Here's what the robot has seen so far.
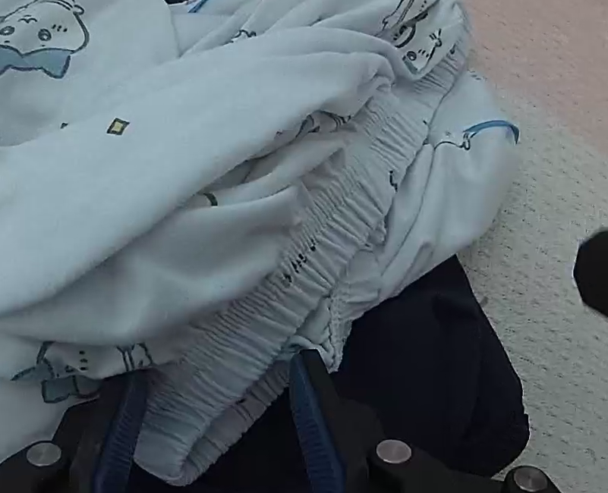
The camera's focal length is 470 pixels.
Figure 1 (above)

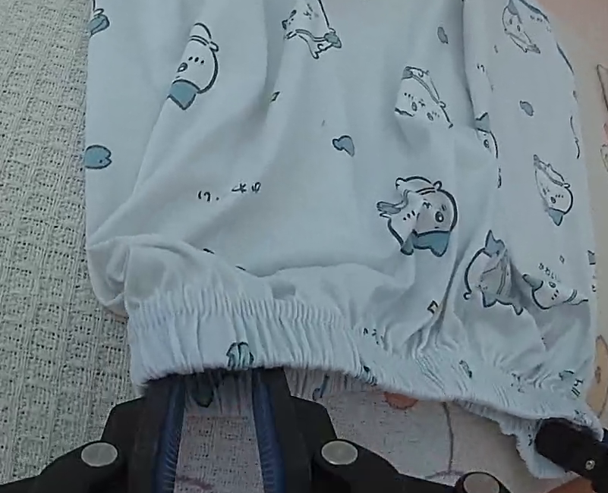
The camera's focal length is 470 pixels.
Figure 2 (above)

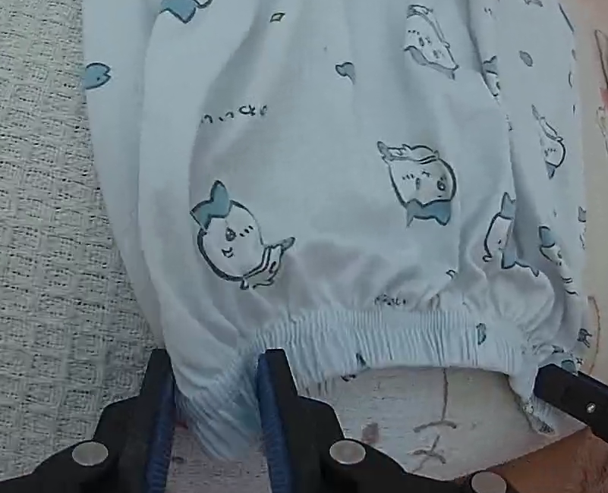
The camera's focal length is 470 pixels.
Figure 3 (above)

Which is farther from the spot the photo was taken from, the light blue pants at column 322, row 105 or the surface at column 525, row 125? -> The surface at column 525, row 125 is the more distant one.
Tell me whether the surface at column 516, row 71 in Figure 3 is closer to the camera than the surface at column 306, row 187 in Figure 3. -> No.
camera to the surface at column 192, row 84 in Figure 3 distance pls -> Close to 5.0 inches.
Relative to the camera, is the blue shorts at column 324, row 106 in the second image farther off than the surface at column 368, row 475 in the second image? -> Yes.
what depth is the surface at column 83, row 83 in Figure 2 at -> Looks like 5.5 inches.
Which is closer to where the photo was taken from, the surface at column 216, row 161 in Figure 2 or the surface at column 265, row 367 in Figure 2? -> The surface at column 265, row 367 in Figure 2 is the nearer one.
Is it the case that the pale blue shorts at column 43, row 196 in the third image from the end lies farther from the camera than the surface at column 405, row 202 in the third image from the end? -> No.
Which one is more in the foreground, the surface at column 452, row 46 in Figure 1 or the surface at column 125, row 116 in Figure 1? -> Pretty sure it's the surface at column 125, row 116 in Figure 1.
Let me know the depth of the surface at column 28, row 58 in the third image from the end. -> Close to 4.2 inches.
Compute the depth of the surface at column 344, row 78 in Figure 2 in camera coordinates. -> 7.5 inches.
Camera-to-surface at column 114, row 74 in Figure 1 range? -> It's roughly 4.4 inches from the lens.
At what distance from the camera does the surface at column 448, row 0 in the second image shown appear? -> Looks like 9.2 inches.
